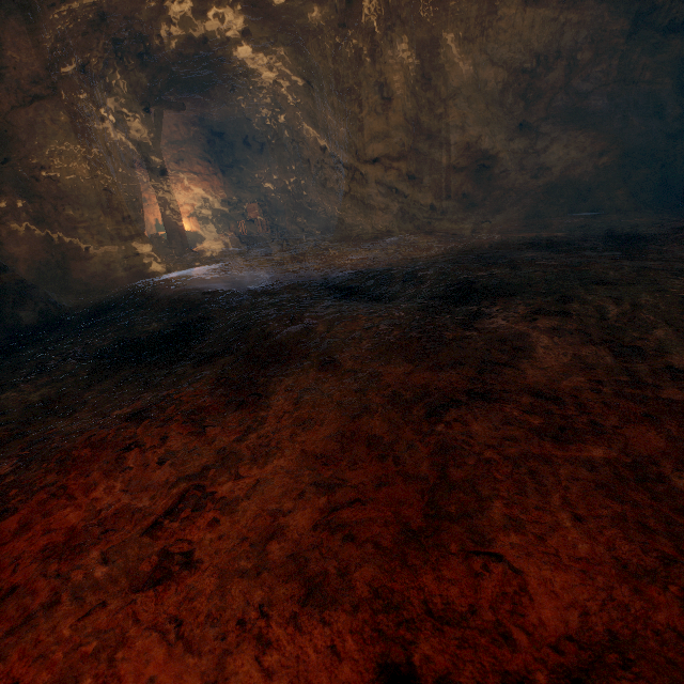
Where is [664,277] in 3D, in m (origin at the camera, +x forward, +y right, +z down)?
(2.49, 2.35, -0.47)

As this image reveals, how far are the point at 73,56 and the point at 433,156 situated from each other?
7054 mm

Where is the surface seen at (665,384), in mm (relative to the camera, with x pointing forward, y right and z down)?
(1494, 1412, 184)

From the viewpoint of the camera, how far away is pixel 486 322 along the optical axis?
2217 millimetres

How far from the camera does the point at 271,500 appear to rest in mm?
1181

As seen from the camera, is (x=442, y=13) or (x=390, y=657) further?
(x=442, y=13)

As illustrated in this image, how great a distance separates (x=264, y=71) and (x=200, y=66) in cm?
157

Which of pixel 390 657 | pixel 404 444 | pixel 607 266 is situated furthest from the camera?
pixel 607 266

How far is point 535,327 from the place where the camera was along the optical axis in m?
2.04

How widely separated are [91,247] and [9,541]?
21.4 ft

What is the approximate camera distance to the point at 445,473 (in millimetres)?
1182

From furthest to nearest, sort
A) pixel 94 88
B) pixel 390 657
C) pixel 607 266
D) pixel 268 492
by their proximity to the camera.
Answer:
pixel 94 88 > pixel 607 266 > pixel 268 492 > pixel 390 657

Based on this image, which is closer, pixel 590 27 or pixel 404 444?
pixel 404 444

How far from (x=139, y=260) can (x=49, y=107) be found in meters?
2.61

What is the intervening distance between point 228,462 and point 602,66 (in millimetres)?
11311

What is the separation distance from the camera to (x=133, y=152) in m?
9.33

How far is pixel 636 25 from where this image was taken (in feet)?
23.5

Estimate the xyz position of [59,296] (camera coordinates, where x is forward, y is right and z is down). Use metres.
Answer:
(5.14, -4.25, -0.68)

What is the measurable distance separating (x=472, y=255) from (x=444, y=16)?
19.0ft

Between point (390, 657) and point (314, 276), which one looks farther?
point (314, 276)

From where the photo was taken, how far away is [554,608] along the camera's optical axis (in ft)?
2.56

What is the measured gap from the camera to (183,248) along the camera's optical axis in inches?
428

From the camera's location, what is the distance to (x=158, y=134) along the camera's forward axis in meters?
10.0
